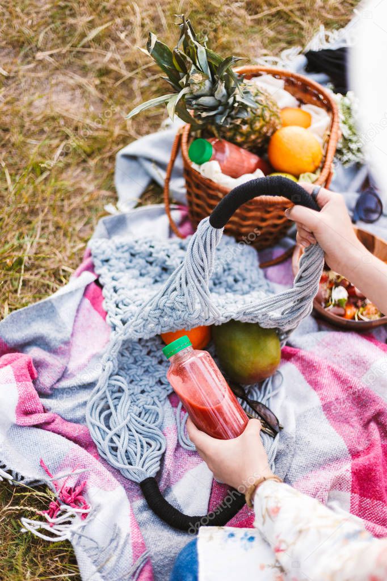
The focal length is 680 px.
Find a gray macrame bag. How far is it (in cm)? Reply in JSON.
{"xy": [173, 306], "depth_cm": 101.6}
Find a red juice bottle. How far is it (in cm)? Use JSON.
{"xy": [204, 391], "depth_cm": 100.2}
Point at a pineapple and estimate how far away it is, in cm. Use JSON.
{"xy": [212, 92], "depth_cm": 110.3}
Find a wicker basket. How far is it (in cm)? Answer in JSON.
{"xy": [261, 209], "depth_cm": 115.1}
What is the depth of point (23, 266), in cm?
130.7
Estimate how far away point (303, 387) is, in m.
1.142
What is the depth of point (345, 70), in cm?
144.0
